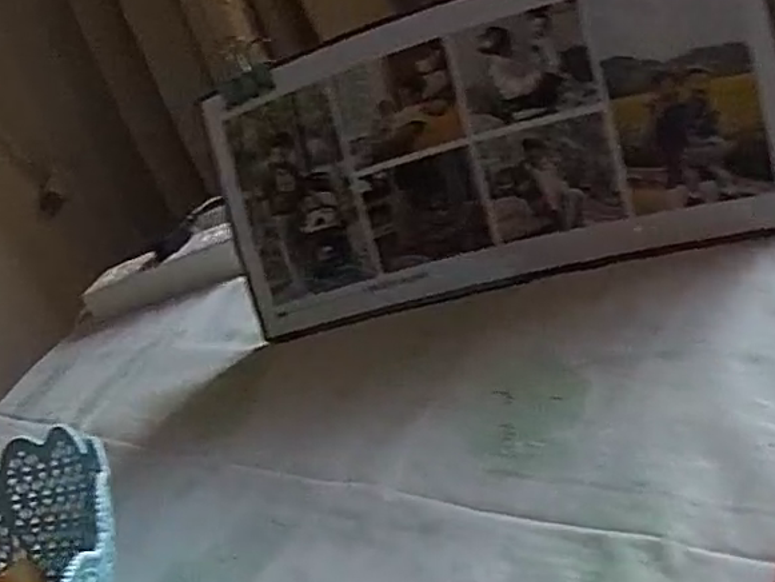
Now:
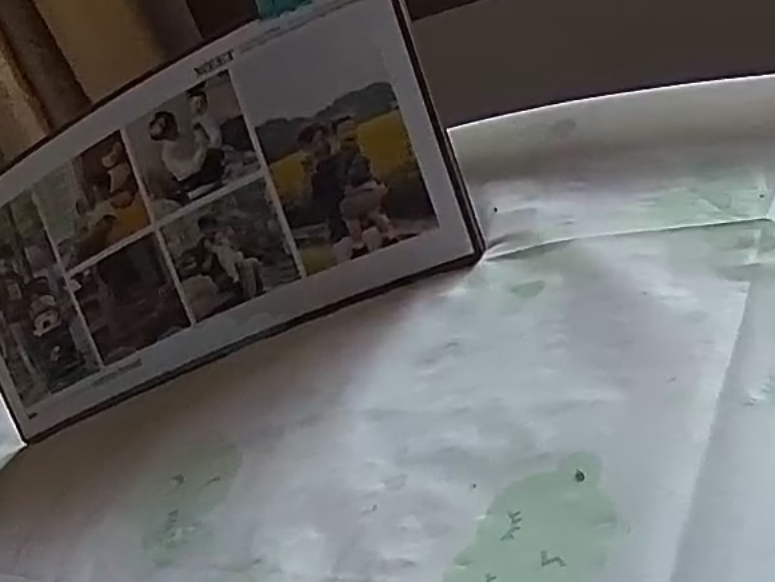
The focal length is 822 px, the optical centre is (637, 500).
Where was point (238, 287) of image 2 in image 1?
[554, 215]
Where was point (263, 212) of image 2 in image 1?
[596, 146]
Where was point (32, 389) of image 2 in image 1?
[288, 286]
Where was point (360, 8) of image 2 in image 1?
out of view
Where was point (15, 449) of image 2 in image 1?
[252, 346]
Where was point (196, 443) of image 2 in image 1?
[519, 362]
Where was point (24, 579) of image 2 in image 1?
[298, 477]
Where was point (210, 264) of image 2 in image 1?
[527, 188]
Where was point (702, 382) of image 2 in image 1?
out of view
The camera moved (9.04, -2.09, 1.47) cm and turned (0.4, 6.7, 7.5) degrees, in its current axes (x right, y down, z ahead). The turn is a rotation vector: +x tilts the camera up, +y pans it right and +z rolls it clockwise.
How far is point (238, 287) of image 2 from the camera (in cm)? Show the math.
In image 1: (554, 215)
Lens distortion: too large to triangulate
Depth ≈ 34.2 cm
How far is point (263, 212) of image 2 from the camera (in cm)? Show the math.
In image 1: (596, 146)
Lens distortion: too large to triangulate
Depth ≈ 32.7 cm
